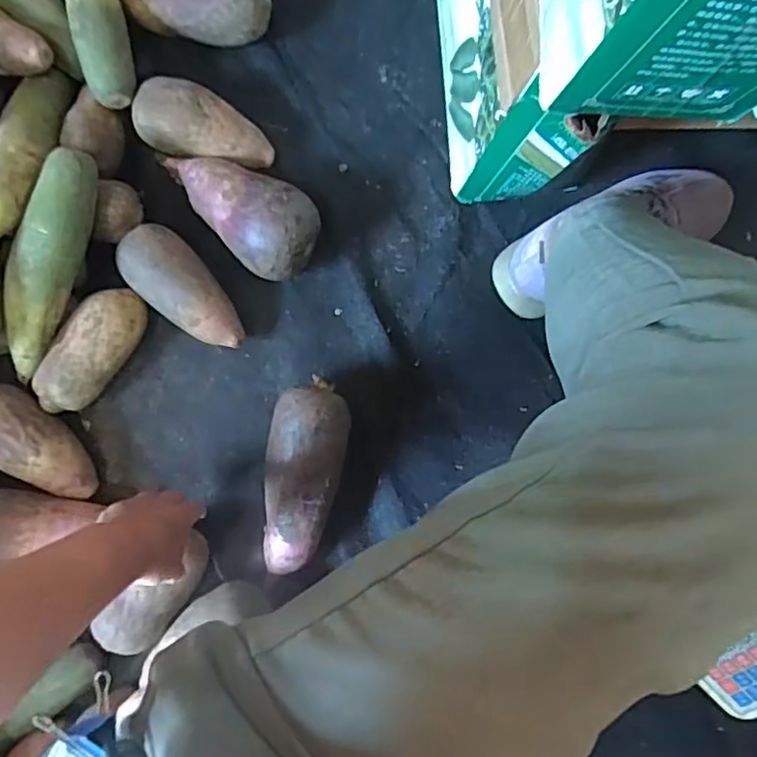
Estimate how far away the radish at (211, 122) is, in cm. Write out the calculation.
Edge pixels: (133, 124), (272, 145)
Physical span ~ 14.5 cm
Span in pixels = sqrt((272 - 133)**2 + (145 - 124)**2) = 141 px
Focal length ~ 630 px
Depth = focal length * physical span / span in pixels = 630 * 14.5 / 141 = 64.8 cm
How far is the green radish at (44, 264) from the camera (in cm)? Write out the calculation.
Edge pixels: (93, 158), (15, 369)
Physical span ~ 21.4 cm
Span in pixels = sqrt((93 - 15)**2 + (369 - 158)**2) = 225 px
Depth = focal length * physical span / span in pixels = 630 * 21.4 / 225 = 59.9 cm
